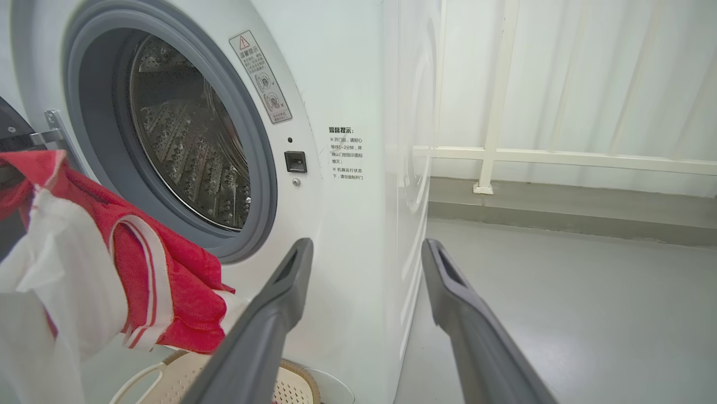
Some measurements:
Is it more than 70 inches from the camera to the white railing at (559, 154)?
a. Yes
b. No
b

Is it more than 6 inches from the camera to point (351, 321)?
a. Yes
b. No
a

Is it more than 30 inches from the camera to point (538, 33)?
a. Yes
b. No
a

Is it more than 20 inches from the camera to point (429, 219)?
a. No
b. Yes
b

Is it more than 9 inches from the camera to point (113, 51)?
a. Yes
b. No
a

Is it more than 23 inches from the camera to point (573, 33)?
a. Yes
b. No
a

